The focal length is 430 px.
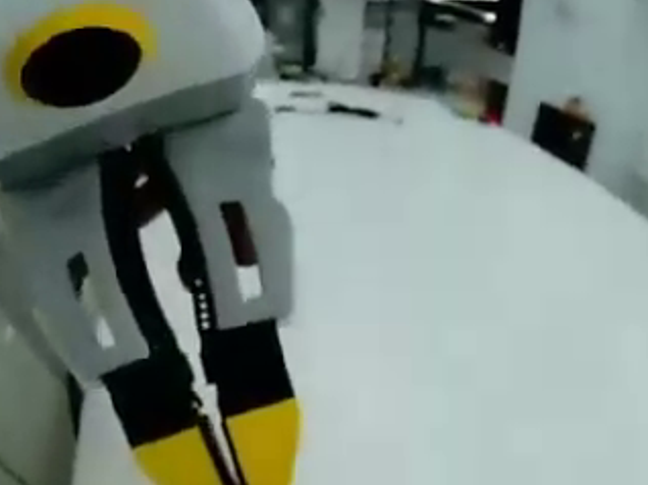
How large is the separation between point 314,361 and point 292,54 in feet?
13.264

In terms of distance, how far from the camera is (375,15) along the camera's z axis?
3783 mm

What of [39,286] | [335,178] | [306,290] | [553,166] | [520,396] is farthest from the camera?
[553,166]

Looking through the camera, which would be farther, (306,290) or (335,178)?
(335,178)

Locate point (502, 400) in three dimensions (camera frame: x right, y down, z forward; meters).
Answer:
(0.138, 0.111, 0.290)

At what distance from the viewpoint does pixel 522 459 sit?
0.243m

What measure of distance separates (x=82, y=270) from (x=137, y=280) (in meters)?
0.017

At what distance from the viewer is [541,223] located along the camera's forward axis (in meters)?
0.658

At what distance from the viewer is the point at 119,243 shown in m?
0.113

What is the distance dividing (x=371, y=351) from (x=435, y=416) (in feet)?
0.233

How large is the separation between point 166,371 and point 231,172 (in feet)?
0.192

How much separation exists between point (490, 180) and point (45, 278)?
0.826 meters

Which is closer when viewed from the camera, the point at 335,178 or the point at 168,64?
the point at 168,64

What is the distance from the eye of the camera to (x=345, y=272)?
40.7 centimetres

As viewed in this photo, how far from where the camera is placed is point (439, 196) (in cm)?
65.3

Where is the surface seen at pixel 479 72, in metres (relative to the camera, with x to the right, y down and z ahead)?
(1.356, -1.478, 3.323)

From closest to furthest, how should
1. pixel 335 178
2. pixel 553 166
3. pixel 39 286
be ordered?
pixel 39 286
pixel 335 178
pixel 553 166

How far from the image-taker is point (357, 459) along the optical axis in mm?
228

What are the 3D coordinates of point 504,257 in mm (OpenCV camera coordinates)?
(225, 11, 506)

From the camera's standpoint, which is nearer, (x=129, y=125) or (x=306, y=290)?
(x=129, y=125)

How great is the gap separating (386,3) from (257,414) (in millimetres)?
4393

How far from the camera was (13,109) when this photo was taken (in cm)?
6.5

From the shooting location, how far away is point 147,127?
96 millimetres
